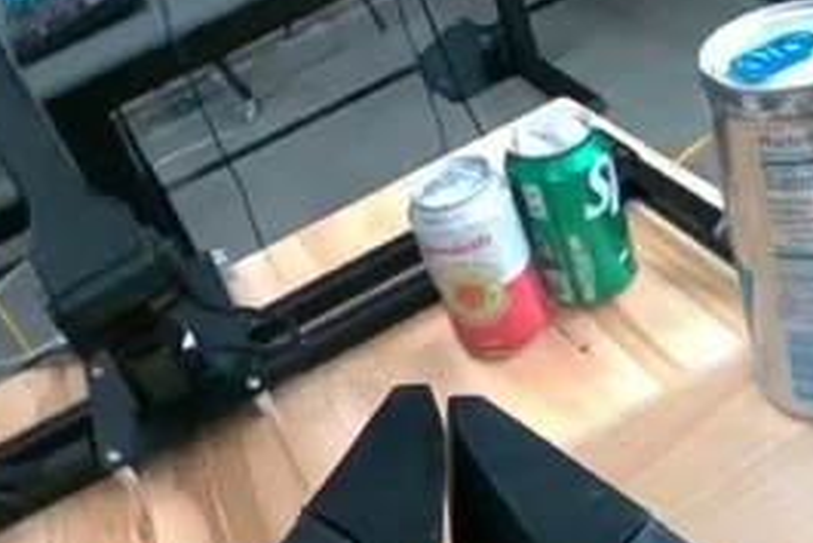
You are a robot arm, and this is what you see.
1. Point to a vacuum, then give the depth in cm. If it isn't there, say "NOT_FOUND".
NOT_FOUND
2. Give me the width of the green can, please. If it isn't there, say "NOT_FOUND".
6.5 cm
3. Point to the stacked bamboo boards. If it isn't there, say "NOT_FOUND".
NOT_FOUND
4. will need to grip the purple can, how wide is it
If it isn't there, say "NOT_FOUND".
NOT_FOUND
